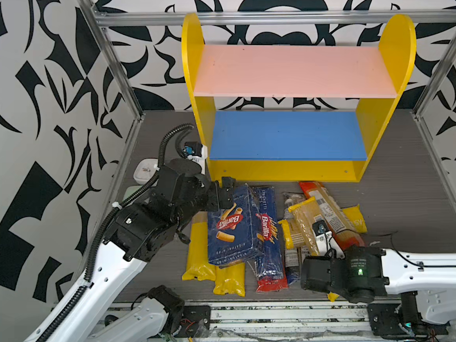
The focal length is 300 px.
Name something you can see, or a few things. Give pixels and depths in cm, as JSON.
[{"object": "blue Barilla spaghetti bag", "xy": [267, 266], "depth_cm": 78.2}, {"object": "yellow shelf unit", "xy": [294, 113], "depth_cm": 126.7}]
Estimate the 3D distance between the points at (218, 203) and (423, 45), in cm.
89.8
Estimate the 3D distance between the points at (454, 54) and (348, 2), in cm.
42.6
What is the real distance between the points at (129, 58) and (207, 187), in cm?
72.1
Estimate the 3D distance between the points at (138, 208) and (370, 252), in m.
0.402
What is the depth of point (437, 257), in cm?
47.5
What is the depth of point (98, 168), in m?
1.006
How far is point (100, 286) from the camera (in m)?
0.416
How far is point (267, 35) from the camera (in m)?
1.021
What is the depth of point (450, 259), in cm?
46.6
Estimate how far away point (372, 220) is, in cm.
93.8
